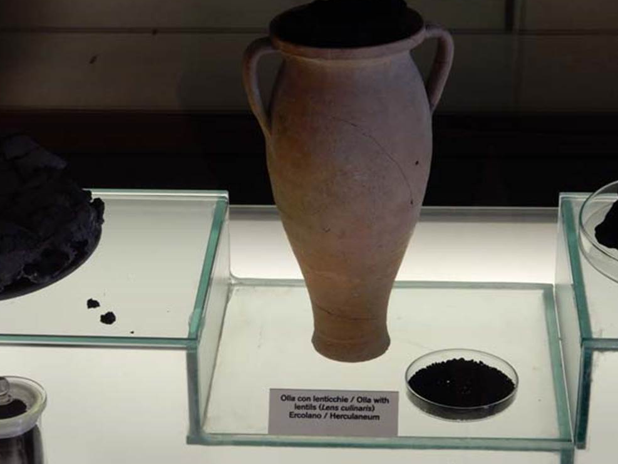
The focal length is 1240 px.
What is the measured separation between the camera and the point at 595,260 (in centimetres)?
114

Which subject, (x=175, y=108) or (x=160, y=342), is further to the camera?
(x=175, y=108)

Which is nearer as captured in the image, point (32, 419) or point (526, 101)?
point (32, 419)

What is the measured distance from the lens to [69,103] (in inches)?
51.8

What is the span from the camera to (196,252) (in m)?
1.19

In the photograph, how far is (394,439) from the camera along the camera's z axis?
1.06 m

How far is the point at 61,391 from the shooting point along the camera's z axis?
1.15 metres

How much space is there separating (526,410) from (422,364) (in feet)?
0.33

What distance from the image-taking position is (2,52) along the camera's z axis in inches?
50.7

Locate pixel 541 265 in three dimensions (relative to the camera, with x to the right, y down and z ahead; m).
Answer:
(0.24, 0.03, 1.26)

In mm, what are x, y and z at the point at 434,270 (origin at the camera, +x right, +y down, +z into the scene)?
(130, 40, 1275)

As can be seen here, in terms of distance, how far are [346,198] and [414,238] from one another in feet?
1.10

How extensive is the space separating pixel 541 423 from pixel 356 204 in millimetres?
263

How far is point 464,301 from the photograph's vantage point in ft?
4.03

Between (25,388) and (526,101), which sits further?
(526,101)

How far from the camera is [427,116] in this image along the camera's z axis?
101 centimetres

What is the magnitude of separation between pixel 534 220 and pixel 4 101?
0.58m

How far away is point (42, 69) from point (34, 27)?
52 mm

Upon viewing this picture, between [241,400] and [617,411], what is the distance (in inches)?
13.2

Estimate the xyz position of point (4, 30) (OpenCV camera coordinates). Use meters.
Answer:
(-0.31, -0.21, 1.27)

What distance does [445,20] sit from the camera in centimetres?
124
